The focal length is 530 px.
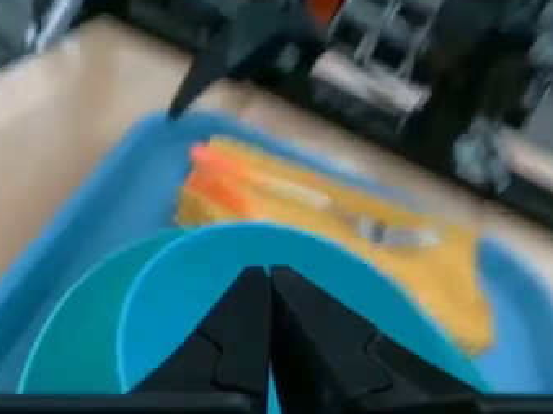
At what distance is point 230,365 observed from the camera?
0.06 m

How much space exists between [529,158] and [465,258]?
291mm

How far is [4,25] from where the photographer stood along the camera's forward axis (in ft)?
6.32

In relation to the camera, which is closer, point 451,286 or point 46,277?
point 46,277

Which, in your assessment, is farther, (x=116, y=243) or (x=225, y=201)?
(x=225, y=201)

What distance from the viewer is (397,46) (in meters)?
2.21

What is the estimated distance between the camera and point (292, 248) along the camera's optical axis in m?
0.27

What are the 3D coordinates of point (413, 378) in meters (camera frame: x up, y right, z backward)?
(-0.020, 0.016, -0.064)

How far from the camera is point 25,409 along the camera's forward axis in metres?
0.03

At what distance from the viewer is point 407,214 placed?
44.0cm

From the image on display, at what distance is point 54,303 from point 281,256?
12.2 centimetres

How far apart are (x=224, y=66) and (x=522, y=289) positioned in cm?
30.5

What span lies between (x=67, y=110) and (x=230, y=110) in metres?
0.15

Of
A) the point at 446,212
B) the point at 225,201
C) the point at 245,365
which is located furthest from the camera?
the point at 446,212

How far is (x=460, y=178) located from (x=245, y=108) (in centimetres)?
22.3

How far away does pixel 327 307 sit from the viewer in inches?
3.38

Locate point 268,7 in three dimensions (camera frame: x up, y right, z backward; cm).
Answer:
(10.5, -0.5, -27.4)

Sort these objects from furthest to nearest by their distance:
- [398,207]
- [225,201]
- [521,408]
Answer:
[398,207] → [225,201] → [521,408]

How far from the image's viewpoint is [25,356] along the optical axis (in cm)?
24.1

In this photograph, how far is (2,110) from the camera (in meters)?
0.37

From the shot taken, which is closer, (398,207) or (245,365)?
(245,365)

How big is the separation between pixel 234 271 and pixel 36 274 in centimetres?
10.4

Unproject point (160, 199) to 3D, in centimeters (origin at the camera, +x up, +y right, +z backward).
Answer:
(0.5, -8.2, -36.4)
